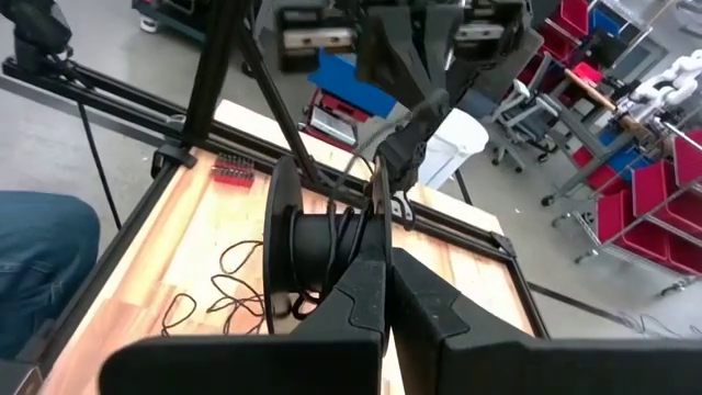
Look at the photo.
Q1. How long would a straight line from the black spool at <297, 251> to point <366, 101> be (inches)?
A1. 79.4 inches

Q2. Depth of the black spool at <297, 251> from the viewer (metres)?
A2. 0.124 metres

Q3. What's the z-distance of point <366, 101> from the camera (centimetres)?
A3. 205.3 centimetres

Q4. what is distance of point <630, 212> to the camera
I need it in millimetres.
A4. 2712 millimetres

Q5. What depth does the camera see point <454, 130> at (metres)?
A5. 1.817 metres

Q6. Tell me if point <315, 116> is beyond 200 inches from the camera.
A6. No

